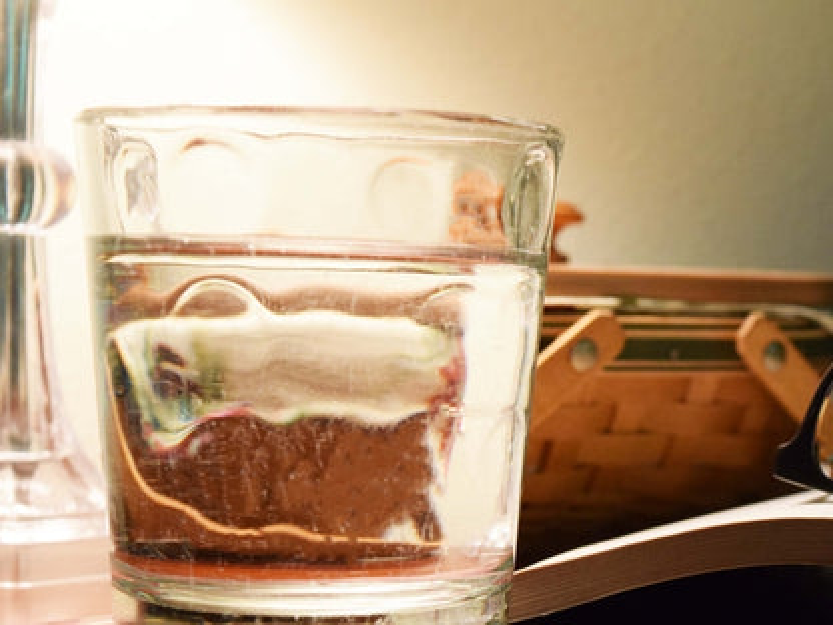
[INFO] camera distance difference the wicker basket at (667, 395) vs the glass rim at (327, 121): 198 millimetres
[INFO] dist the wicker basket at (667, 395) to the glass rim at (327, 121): 213 millimetres
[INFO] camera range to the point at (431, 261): 440 millimetres
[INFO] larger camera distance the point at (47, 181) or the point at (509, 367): The point at (47, 181)
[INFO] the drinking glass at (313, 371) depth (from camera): 434 millimetres
